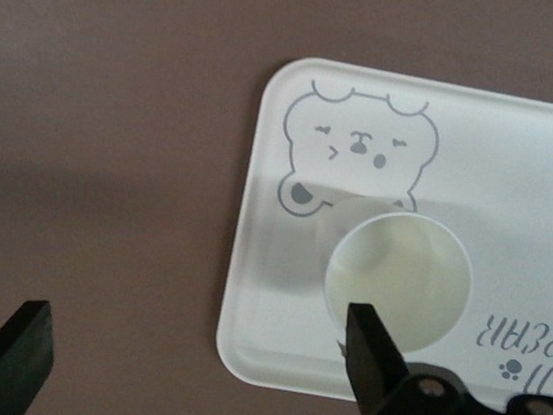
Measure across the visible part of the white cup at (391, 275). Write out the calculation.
Real size: about 7.9 cm
Edges: (322, 264), (469, 288)
Size in the image = sqrt((469 - 322)^2 + (288 - 264)^2) = 149 px
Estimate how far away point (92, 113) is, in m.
0.33
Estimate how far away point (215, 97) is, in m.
0.33
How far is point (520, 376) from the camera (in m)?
0.35
